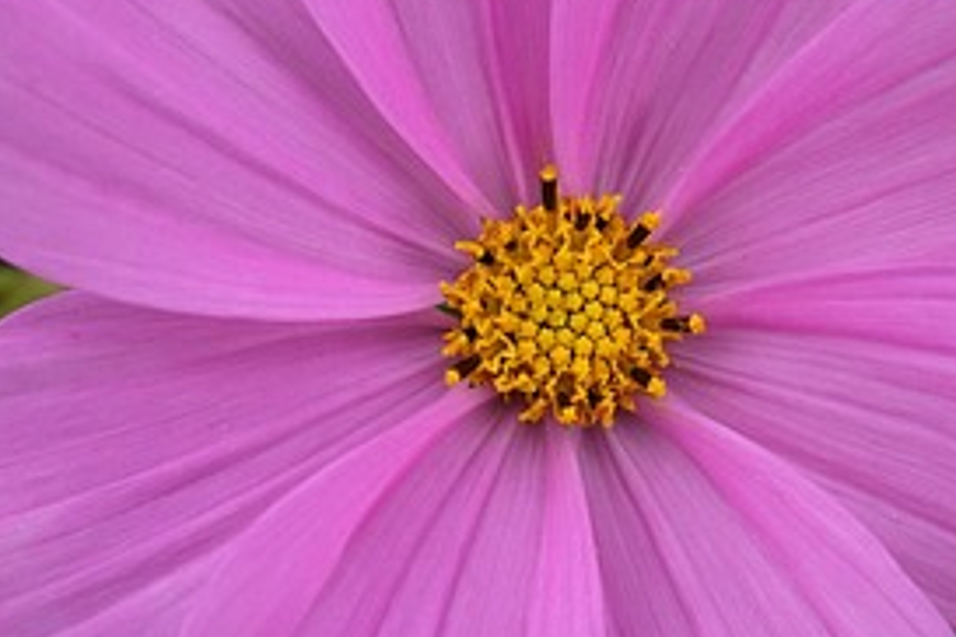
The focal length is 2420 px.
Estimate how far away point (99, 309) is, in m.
0.12
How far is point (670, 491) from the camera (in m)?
0.14
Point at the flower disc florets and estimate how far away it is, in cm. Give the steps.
Position in the image: (565, 309)
Edges: (446, 355), (681, 267)
Span in pixels = sqrt((681 - 446)^2 + (355 - 267)^2) = 251 px
Actual span ≈ 1.4 cm
Depth = focal length * actual span / span in pixels = 2420 * 1.4 / 251 = 13.5 cm
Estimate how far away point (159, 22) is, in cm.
12.1
